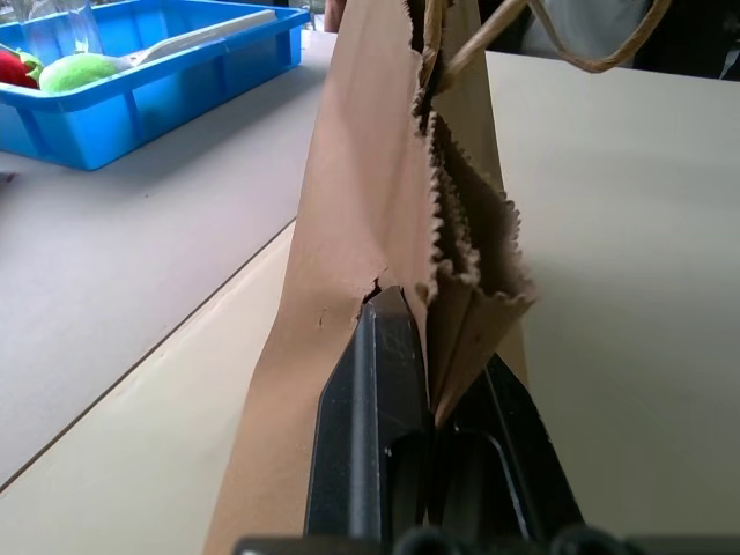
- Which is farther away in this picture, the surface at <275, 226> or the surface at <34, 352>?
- The surface at <275, 226>.
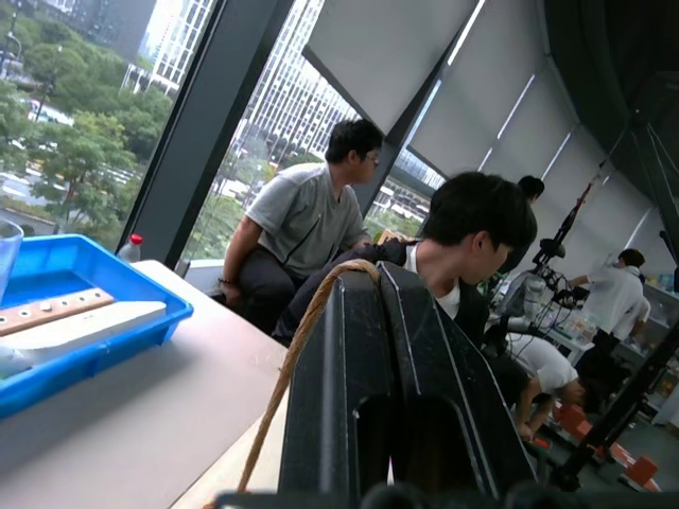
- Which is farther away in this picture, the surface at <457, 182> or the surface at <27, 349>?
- The surface at <457, 182>.
